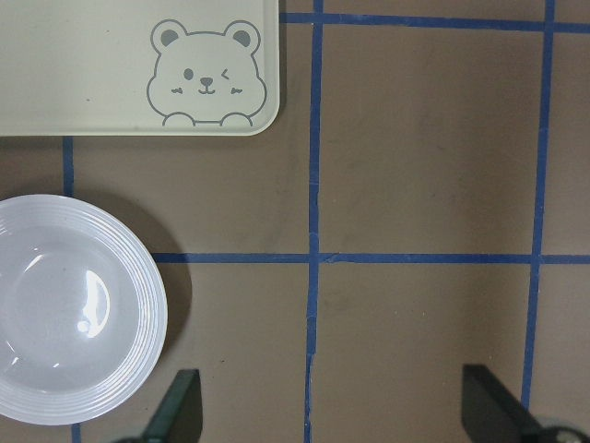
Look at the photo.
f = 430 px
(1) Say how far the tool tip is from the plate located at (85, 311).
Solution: Approximately 35.3 cm
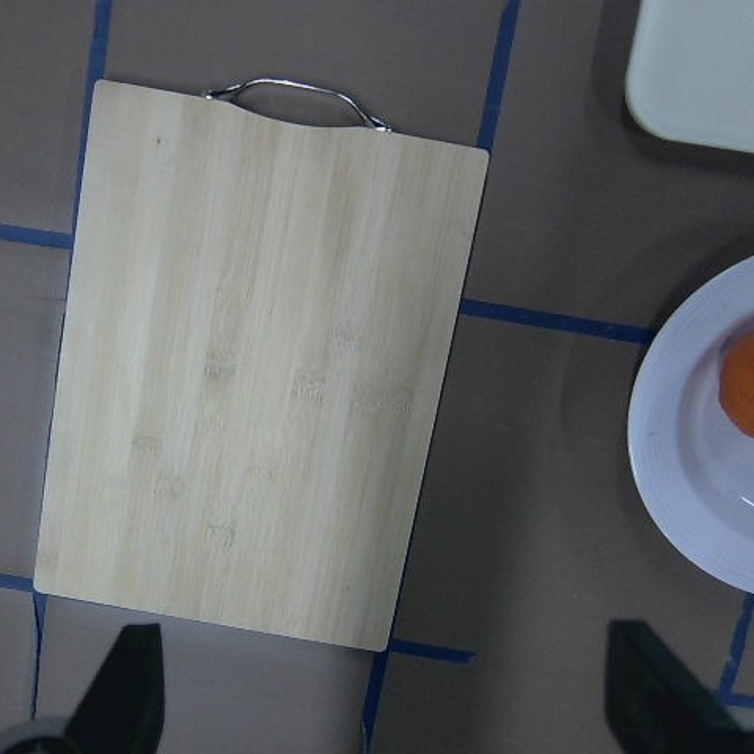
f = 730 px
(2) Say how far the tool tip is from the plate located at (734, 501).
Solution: Approximately 40.4 cm
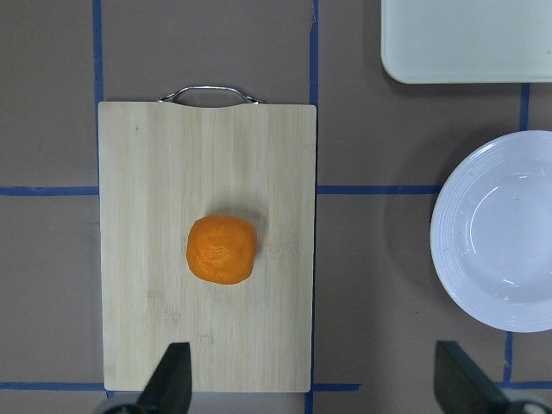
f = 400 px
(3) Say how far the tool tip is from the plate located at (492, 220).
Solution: Approximately 38.2 cm
